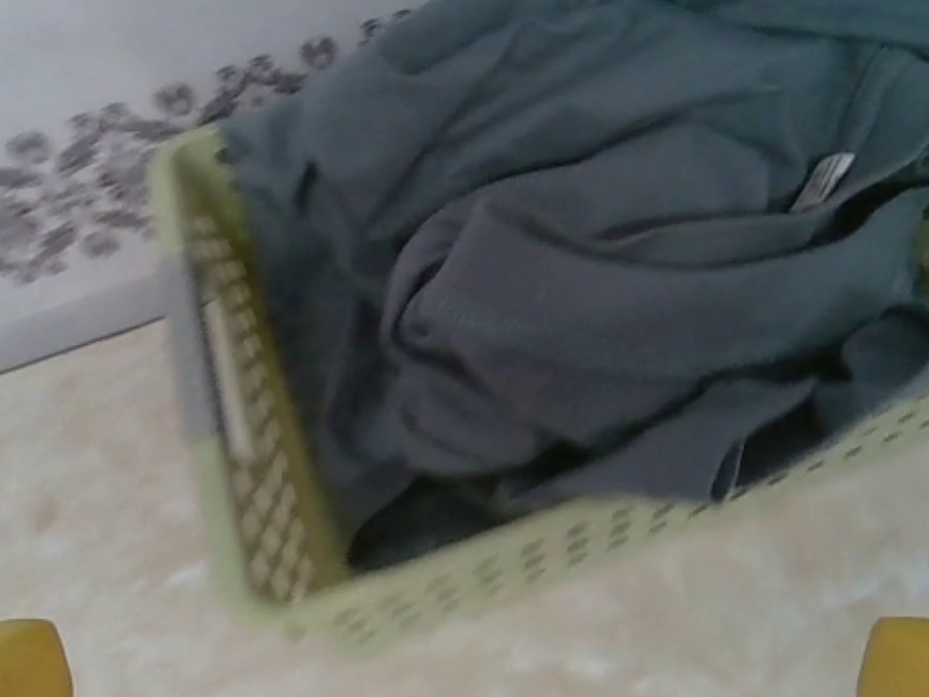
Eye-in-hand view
**Which gripper side, left or right, should face the small white label at x=825, y=175 for a sideways push, as the camera sees it?**
right

**Would cropping away the left half of this picture keep the small white label at x=825, y=175 in view?**
yes

**Scanning this image left to right, as in English, would you reach the pale green perforated basket at x=266, y=510 after or before the centre?**
before

